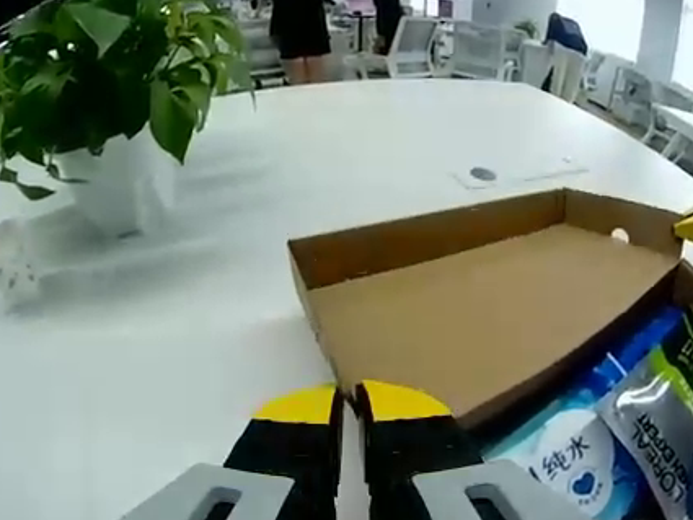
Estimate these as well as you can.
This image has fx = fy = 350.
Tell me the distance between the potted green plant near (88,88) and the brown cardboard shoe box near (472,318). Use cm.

34.5 centimetres

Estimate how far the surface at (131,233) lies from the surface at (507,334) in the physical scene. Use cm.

40.4 centimetres

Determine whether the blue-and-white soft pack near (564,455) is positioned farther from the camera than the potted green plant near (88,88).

No

